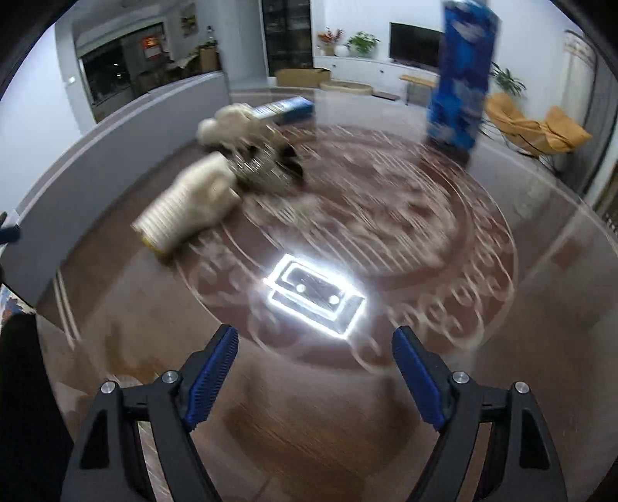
[INFO] d(the cream glove at pixel 189,205, the blue-and-white box at pixel 284,108): 9.6 inches
[INFO] d(the surface at 469,90, the container wall at pixel 128,128): 17.9 inches
[INFO] d(the surface at 176,229, the surface at 230,441): 6.3 inches
[INFO] d(the surface at 348,438, the surface at 449,304): 4.2 inches
[INFO] d(the surface at 372,392, the surface at 327,143): 10.6 inches
